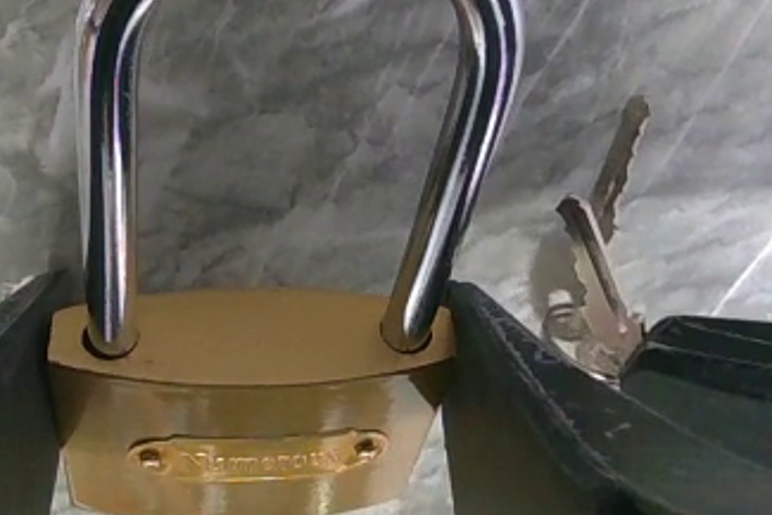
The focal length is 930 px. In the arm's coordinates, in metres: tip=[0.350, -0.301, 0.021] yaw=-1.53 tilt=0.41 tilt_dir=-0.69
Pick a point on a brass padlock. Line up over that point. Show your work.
Brass padlock: at (264, 404)
Where the gripper would land: (264, 296)
Offset right in the picture ≈ -0.007 m
Offset up in the picture ≈ 0.006 m (as if seen from straight overhead; perspective puts the point's pixel below the landing spot)
Picture right, in the arm's axes = (cos(yaw), sin(yaw)) = (cos(-1.53), sin(-1.53)) = (0.041, -0.999)
Picture up, in the arm's axes = (-sin(yaw), cos(yaw)) = (0.999, 0.041)
Move = offset right × picture right + offset up × picture up = -0.007 × (0.041, -0.999) + 0.006 × (0.999, 0.041) = (0.006, 0.007) m
New position = tip + move = (0.350, -0.301) + (0.006, 0.007) = (0.356, -0.294) m
Distance to move = √(0.006² + 0.007²) = 0.009 m
Already lined up (within 0.02 m)? 0.009 < 0.02, so yes
